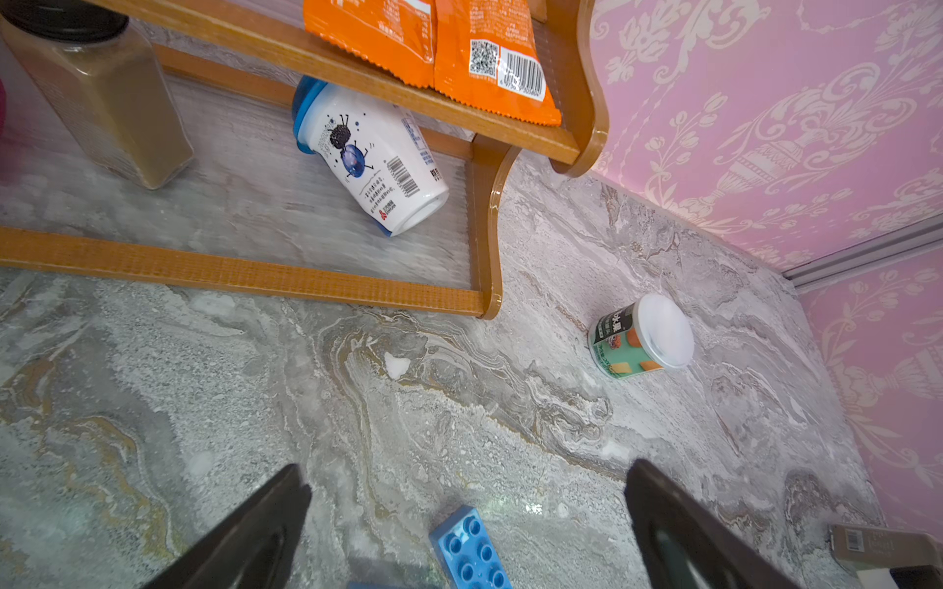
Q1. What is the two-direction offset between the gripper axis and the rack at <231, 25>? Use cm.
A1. left 9.1; up 11.6

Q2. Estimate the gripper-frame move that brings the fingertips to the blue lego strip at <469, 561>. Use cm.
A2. right 0.1; down 15.3; forward 5.3

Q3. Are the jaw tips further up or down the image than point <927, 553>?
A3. Up

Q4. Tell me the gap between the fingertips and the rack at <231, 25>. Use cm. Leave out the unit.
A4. 17.4

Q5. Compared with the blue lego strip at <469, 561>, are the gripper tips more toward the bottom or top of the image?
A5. Top

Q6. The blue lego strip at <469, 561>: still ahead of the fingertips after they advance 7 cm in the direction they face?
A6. No

